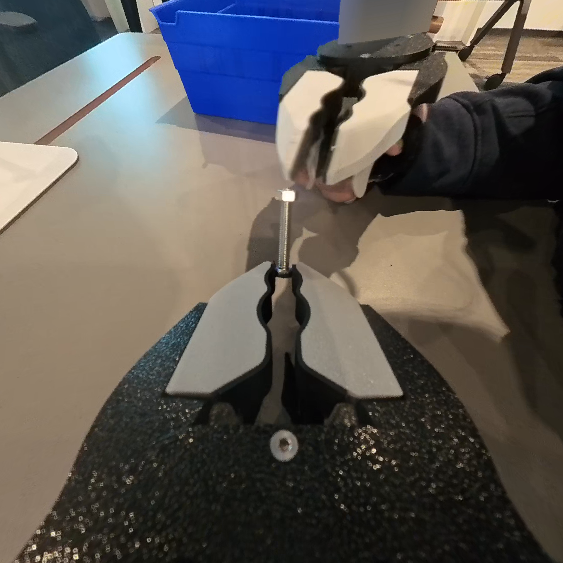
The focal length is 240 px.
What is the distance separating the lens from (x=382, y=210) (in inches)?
9.33

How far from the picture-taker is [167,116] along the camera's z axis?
0.35 m

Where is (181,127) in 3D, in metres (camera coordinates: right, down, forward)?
(-0.139, -0.215, 0.329)

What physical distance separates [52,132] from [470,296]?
52.7 cm

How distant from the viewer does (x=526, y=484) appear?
4.85 inches

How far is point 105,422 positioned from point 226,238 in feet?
0.58

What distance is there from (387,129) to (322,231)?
0.12m

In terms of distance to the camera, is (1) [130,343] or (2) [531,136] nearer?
(1) [130,343]

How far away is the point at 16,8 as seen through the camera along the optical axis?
717 millimetres

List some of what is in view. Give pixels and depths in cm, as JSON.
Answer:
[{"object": "hex nut", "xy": [285, 195], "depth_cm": 11.3}, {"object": "silver threaded bolt", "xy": [283, 234], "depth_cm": 12.0}, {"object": "white board", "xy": [27, 173], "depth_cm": 26.7}, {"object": "grey table", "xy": [122, 219], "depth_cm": 23.2}, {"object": "blue bin", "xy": [243, 61], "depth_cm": 26.9}]

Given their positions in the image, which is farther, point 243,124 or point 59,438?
point 243,124

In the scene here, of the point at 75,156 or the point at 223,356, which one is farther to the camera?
the point at 75,156

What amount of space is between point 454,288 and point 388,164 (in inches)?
4.45

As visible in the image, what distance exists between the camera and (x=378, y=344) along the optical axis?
0.08m

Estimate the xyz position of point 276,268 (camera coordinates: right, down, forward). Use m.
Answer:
(-0.002, -0.007, 0.127)

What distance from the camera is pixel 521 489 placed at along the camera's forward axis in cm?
12.2

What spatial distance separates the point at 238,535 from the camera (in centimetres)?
3.9

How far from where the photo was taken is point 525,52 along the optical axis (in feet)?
7.57
